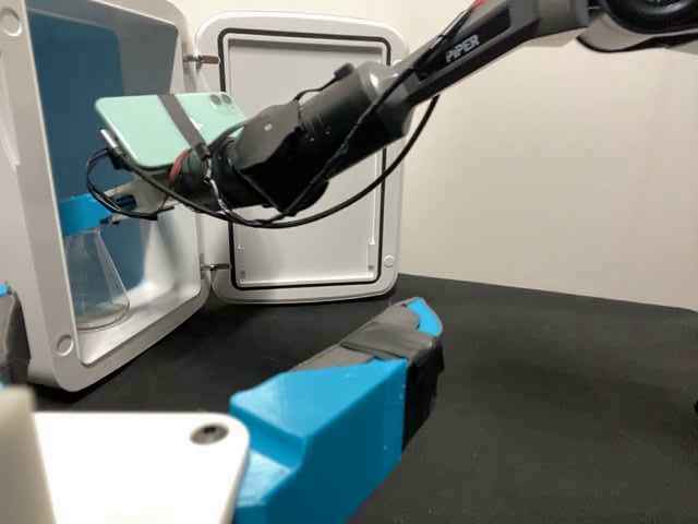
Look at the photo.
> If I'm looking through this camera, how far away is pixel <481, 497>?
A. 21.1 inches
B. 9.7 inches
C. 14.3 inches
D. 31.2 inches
C. 14.3 inches
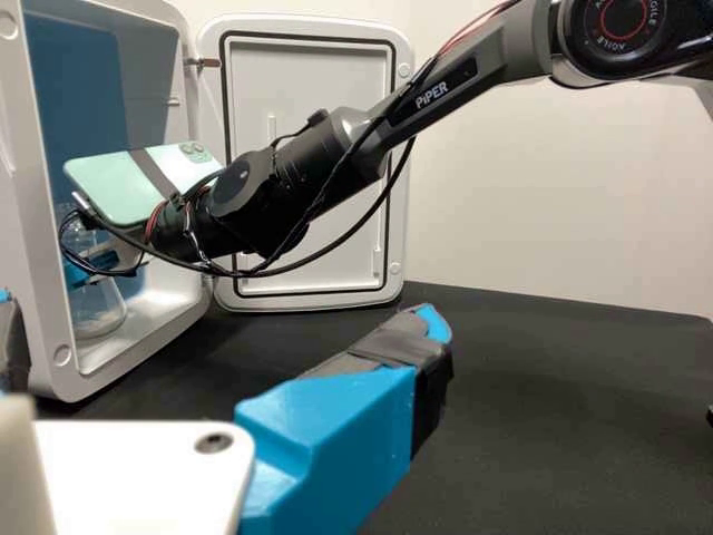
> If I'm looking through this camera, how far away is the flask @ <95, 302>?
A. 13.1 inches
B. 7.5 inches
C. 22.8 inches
C. 22.8 inches
